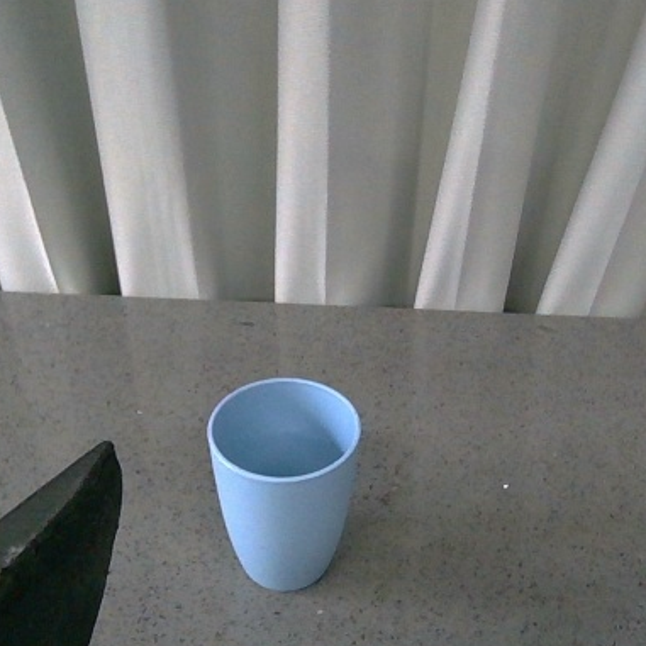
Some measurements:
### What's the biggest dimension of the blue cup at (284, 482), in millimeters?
About 116 millimeters

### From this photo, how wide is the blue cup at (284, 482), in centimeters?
About 7.0 centimeters

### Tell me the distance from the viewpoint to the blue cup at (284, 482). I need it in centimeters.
About 30.9 centimeters

